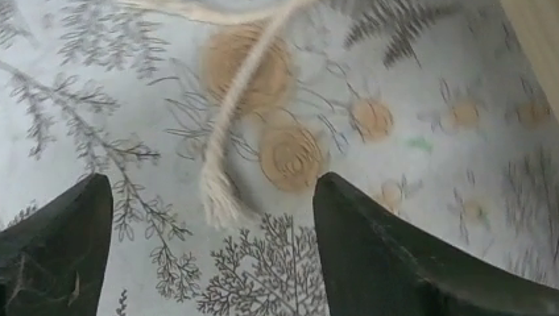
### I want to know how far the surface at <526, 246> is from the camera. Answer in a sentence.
It's roughly 25.8 cm from the lens.

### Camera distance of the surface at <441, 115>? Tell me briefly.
Somewhere near 25.6 cm.

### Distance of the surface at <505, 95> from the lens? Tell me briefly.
Looks like 26.6 cm.

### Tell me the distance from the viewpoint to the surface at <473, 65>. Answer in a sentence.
The depth is 26.3 cm.

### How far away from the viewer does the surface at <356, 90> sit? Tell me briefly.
Maybe 24.8 cm.

